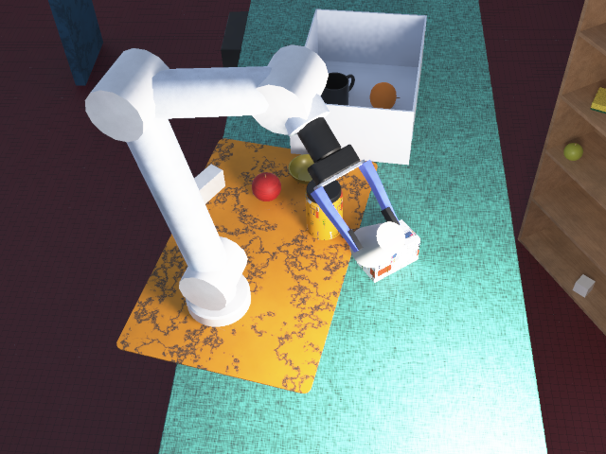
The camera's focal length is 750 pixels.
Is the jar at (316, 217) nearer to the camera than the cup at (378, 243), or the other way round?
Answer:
cup
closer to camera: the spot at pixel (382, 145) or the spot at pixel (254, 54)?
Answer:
spot at pixel (382, 145)
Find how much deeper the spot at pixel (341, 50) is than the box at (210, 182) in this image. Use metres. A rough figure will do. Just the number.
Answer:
0.3
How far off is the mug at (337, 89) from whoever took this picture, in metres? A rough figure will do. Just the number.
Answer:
2.0
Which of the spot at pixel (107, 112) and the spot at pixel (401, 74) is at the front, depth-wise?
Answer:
spot at pixel (107, 112)
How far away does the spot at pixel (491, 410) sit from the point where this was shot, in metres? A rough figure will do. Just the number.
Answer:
1.4
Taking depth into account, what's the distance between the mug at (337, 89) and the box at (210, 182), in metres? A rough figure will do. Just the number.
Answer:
0.4
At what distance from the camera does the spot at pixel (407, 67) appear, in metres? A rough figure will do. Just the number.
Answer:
2.1
